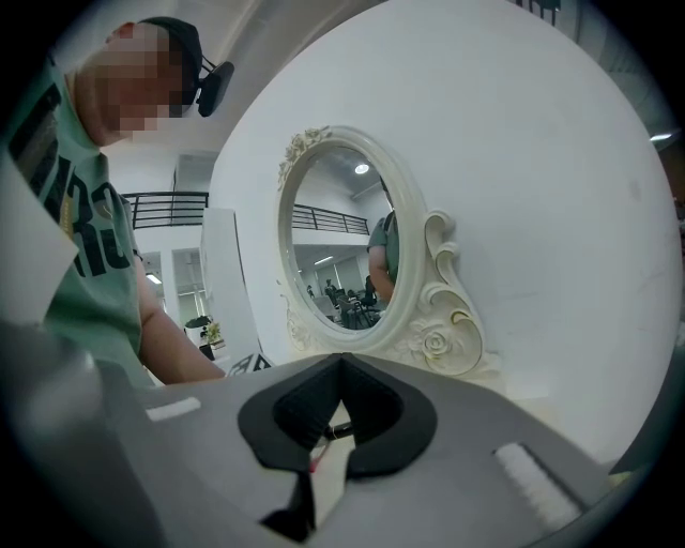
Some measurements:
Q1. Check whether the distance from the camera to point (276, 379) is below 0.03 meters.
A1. nope

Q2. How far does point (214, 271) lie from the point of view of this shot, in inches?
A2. Its depth is about 39.2 inches.

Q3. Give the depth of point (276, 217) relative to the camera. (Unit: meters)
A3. Somewhere near 0.586 meters.

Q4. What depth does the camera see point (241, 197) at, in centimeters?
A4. I'd say 102.0 centimeters.

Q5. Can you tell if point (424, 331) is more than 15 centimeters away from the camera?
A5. yep

